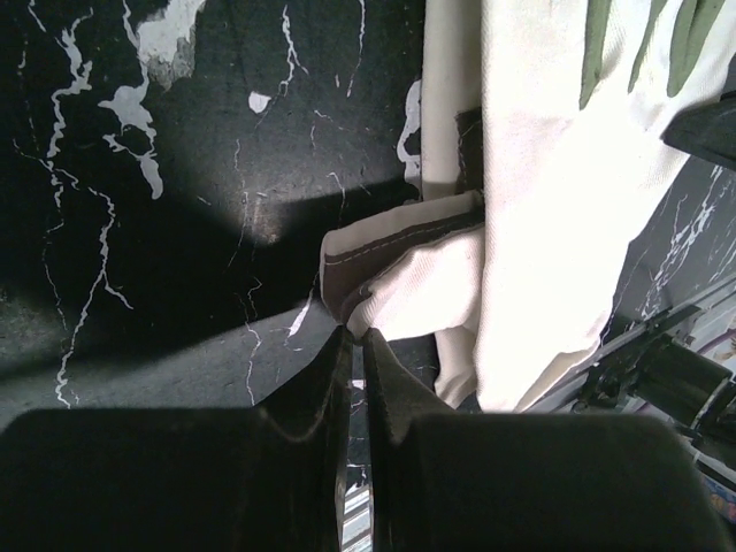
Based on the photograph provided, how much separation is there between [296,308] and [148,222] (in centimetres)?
5.8

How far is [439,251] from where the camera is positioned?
0.15m

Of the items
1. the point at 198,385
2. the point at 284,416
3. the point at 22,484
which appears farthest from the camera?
the point at 198,385

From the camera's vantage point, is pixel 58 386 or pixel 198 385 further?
pixel 198 385

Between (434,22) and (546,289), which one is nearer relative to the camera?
(434,22)

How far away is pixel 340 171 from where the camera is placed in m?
0.14

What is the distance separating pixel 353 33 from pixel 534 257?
102mm

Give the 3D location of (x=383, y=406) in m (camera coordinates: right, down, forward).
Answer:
(0.004, 0.023, 0.082)

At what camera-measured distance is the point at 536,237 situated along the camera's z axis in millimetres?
166

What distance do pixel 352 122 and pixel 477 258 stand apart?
0.209 feet

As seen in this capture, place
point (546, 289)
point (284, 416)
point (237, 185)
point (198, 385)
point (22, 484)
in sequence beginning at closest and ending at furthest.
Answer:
point (22, 484) → point (284, 416) → point (237, 185) → point (198, 385) → point (546, 289)

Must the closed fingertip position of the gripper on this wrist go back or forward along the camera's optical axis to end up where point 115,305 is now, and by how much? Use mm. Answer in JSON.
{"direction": "back", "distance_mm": 30}

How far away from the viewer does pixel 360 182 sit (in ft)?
0.49

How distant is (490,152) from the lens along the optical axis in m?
0.13

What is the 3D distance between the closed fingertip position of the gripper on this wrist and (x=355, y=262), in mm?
24

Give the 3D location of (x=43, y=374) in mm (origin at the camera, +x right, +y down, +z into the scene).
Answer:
(-83, 25, 117)

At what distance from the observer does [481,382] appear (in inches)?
7.69

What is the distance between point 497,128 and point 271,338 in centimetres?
9.9

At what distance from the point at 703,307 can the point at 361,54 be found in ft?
1.77

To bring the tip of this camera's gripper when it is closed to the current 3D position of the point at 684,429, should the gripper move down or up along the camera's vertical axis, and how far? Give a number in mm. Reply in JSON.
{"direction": "down", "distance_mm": 112}

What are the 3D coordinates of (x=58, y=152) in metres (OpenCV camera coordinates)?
(-0.066, -0.028, 0.097)

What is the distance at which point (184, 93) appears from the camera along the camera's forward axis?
0.348ft

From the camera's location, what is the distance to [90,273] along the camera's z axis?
112mm

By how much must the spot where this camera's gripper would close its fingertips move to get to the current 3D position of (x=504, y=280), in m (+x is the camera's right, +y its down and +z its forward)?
(0.053, -0.019, 0.014)

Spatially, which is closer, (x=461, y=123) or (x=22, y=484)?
(x=22, y=484)

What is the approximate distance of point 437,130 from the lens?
15.2 centimetres

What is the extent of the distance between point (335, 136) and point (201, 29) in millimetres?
46
